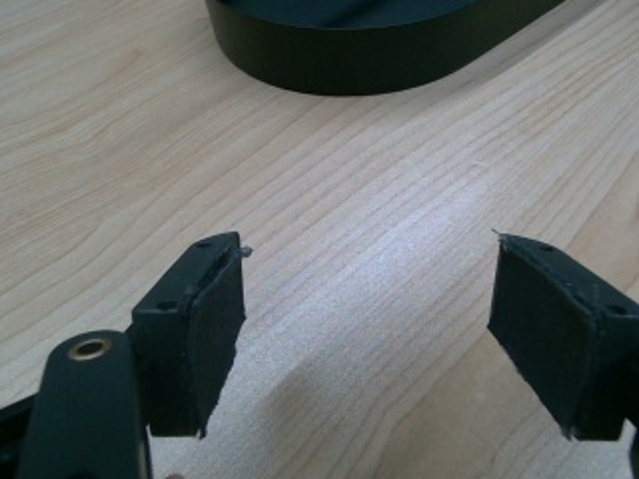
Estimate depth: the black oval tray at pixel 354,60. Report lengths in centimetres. ~17.6cm
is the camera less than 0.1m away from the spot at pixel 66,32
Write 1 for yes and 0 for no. 0
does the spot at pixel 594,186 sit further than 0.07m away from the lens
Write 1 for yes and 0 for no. 1
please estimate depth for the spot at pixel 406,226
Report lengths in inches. ~5.8in
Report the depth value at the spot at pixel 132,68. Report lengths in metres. ~0.215m
